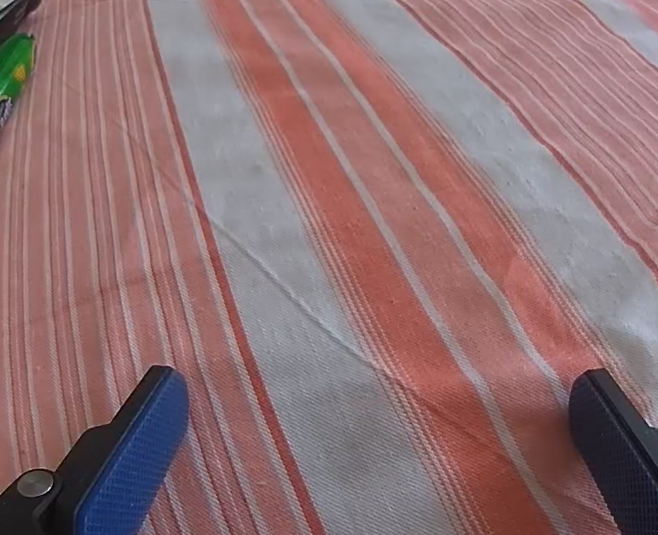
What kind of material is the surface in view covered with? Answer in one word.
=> Fabric
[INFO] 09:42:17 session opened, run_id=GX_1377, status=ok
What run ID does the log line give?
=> The run ID is GX_1377.
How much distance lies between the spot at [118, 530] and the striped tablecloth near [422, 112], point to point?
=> 15.1 cm
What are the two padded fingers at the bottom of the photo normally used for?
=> They are normally used for gripping and picking up objects.
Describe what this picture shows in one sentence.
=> Two gripper fingers with blue pads reach over a striped orange, pink and pale grey cloth, with part of a shiny green item at the left edge.
